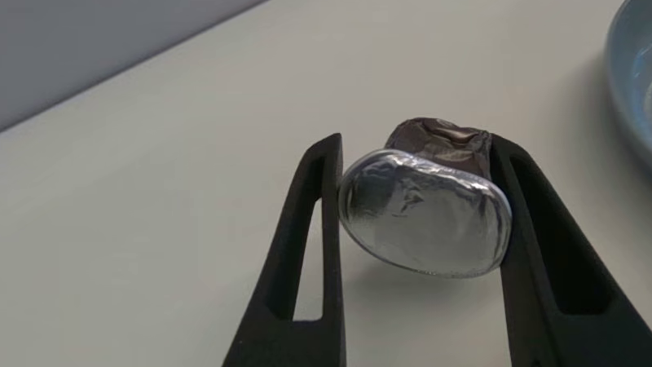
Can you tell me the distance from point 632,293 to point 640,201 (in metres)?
0.030

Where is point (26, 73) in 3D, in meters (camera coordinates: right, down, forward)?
(-0.102, -0.038, 0.191)

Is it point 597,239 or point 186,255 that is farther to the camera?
point 186,255

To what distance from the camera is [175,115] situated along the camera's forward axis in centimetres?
19.7

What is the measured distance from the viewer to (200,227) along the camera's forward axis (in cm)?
17.3

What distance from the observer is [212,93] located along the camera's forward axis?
20.0 cm

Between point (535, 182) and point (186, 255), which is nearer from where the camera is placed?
point (535, 182)

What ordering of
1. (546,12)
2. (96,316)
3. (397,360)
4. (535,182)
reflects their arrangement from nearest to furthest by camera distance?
(535,182) → (397,360) → (96,316) → (546,12)

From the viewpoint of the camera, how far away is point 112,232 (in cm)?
17.8

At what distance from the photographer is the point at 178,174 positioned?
0.185 m

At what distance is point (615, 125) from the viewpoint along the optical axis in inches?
6.48

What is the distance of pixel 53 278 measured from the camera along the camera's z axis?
17.3 cm

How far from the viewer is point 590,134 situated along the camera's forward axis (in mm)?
164

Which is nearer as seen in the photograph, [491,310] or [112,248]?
[491,310]

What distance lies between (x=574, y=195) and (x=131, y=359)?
0.458 feet

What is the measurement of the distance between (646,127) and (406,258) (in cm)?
10.2

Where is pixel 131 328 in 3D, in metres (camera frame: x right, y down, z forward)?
(-0.056, 0.042, 0.160)

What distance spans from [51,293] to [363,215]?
0.380ft

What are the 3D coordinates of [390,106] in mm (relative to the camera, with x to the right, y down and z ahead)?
(23, -27, 184)

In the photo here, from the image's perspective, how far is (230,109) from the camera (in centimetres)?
19.5

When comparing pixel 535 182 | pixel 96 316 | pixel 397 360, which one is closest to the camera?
pixel 535 182

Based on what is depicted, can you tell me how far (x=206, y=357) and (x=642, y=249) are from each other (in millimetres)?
128

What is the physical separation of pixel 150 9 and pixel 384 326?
0.139 meters
